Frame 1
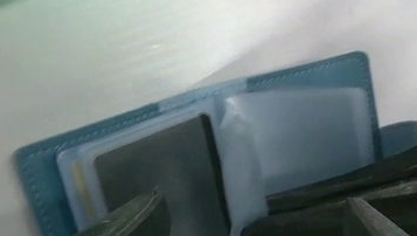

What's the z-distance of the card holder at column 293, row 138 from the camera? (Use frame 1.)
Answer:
8.4 inches
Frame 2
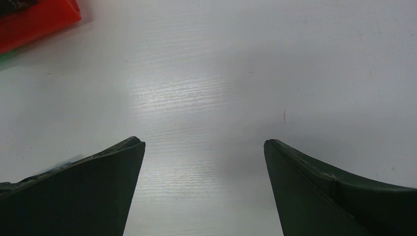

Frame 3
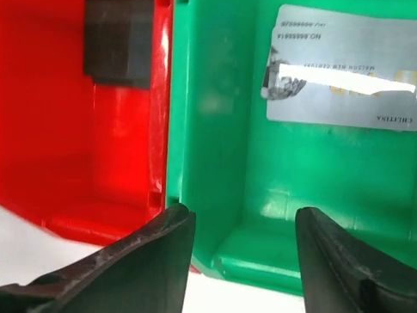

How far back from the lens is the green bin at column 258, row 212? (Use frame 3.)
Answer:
9.2 inches
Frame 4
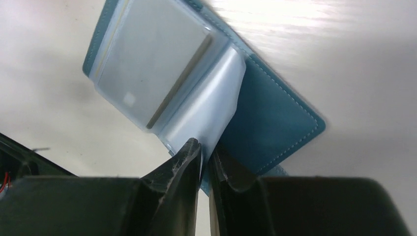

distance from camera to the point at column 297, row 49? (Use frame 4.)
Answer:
4.6 inches
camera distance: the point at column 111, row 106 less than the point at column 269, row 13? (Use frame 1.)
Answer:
Yes
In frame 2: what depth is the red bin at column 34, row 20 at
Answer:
9.5 inches
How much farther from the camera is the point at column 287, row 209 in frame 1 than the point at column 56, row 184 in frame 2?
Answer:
5.1 inches
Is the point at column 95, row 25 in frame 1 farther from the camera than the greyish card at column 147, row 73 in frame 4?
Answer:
Yes
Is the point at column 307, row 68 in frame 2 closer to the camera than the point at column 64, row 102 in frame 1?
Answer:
No
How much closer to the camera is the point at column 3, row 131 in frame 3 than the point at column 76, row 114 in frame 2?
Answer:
2.1 inches
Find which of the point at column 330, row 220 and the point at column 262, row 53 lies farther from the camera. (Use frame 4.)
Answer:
The point at column 262, row 53
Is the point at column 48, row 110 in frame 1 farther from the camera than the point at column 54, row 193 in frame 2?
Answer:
Yes
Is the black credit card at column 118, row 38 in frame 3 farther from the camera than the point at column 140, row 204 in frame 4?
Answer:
Yes
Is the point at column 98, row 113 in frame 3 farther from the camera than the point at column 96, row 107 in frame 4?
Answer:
Yes
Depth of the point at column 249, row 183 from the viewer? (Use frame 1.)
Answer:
7.8 inches
